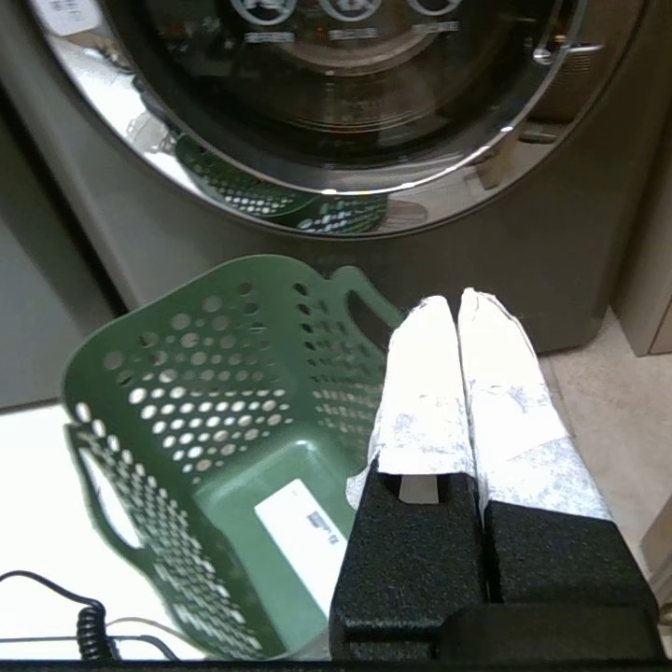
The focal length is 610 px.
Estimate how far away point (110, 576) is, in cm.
72.9
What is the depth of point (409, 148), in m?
0.602
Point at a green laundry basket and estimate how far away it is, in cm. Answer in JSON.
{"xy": [222, 388], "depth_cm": 72.0}
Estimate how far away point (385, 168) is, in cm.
61.2
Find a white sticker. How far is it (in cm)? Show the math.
Pixel: (310, 539)
Endpoints: (289, 562), (338, 528)
Size in pixels = sqrt((338 - 289)**2 + (562 - 528)**2) = 60 px
True size ~ 7.0 cm
Depth = focal length * true size / size in pixels = 610 * 7.0 / 60 = 71.2 cm
